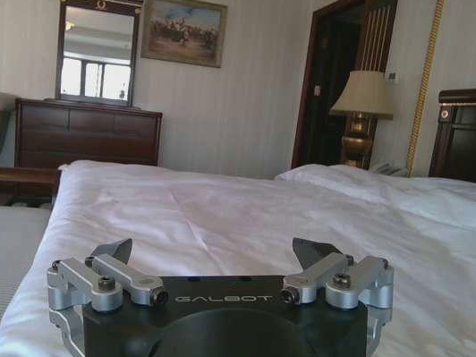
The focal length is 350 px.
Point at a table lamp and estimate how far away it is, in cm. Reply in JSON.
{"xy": [364, 101], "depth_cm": 241.8}
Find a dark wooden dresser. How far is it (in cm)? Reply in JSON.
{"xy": [58, 132], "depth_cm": 283.7}
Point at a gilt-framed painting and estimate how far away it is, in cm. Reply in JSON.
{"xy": [183, 30], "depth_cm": 340.7}
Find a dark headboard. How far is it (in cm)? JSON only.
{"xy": [455, 151], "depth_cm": 206.8}
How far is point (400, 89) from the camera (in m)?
2.526
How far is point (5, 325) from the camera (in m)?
0.434
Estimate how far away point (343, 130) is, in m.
3.734
